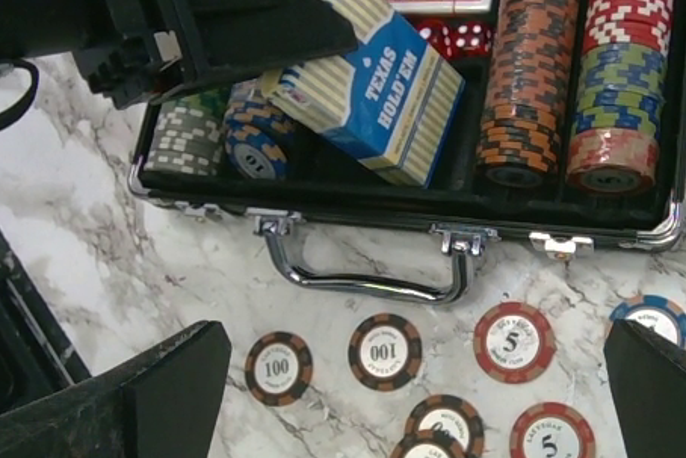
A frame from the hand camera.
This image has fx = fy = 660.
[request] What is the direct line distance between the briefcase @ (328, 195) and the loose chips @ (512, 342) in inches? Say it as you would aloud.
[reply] Five inches.
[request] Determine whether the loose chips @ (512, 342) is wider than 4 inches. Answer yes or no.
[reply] No.
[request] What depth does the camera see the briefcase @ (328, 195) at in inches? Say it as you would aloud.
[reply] Thirteen inches.
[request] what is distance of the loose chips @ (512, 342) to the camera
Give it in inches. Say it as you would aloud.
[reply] Thirteen inches.
